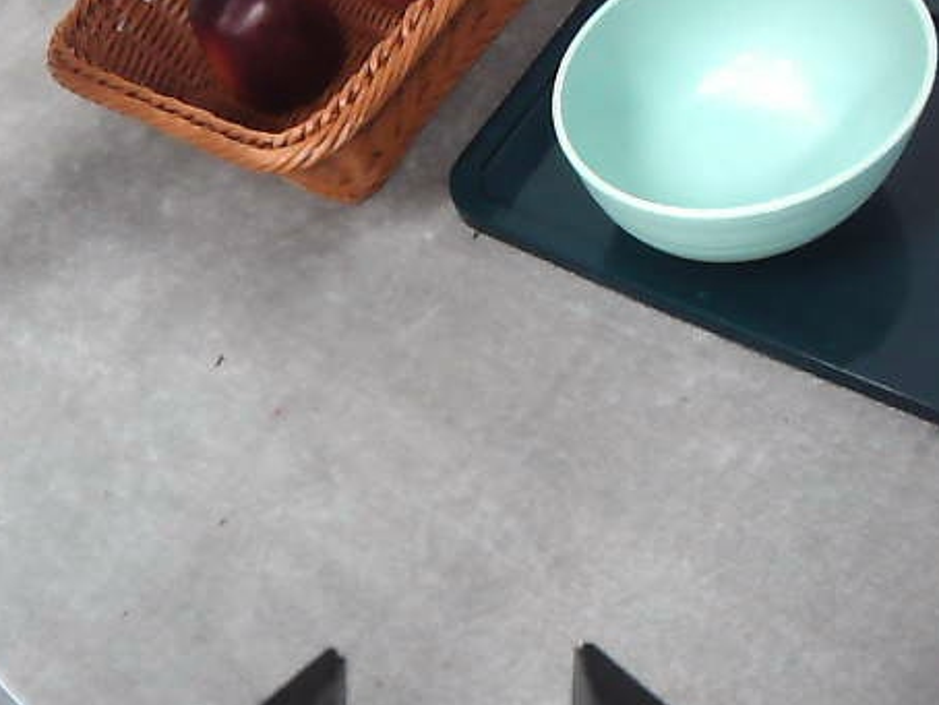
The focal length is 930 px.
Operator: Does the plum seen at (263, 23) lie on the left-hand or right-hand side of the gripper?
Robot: left
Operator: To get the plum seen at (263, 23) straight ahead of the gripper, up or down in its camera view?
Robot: up
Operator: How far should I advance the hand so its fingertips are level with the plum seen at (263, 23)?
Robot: approx. 335 mm
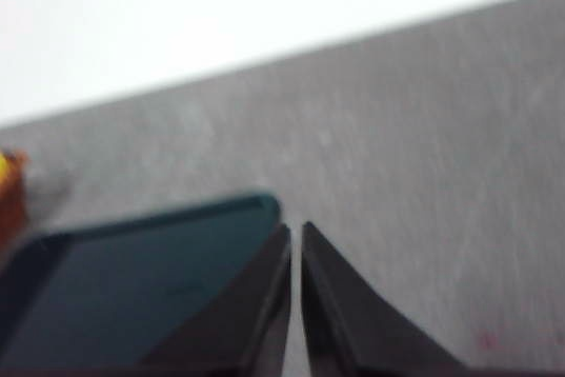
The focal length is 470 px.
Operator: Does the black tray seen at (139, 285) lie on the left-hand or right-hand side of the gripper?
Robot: left
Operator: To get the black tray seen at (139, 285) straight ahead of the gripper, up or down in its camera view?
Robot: down
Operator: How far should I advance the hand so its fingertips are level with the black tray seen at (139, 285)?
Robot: approx. 201 mm
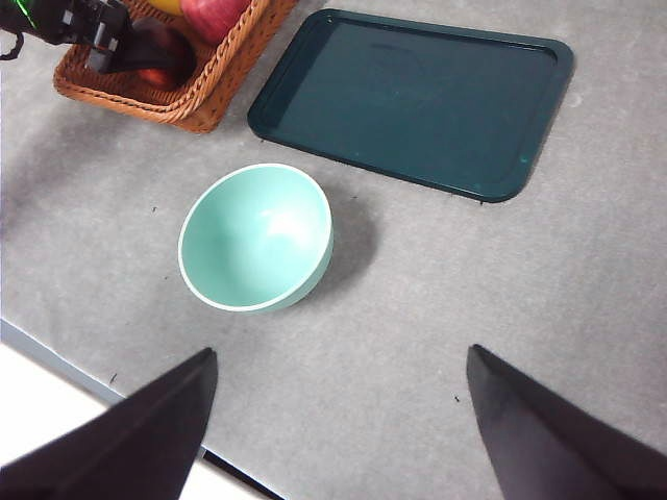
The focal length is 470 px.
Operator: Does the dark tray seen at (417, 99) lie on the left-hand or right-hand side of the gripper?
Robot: right
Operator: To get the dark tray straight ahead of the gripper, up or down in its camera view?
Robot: up
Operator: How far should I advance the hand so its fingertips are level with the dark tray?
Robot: approx. 335 mm
